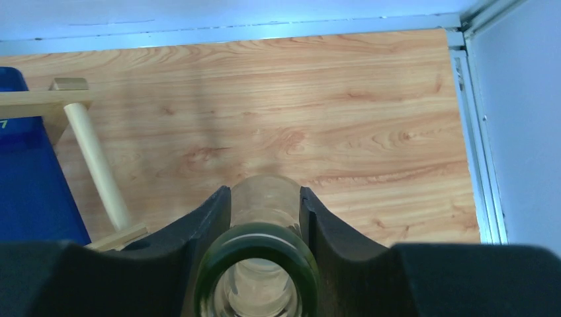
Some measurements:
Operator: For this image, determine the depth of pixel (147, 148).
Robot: approx. 359 millimetres
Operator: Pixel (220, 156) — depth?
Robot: approx. 365 millimetres
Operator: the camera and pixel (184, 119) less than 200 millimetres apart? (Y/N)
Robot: N
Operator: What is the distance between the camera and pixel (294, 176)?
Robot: approx. 369 millimetres
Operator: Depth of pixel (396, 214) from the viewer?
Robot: approx. 374 millimetres
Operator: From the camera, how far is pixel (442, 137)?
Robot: approx. 390 millimetres
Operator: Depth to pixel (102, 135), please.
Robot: approx. 356 millimetres
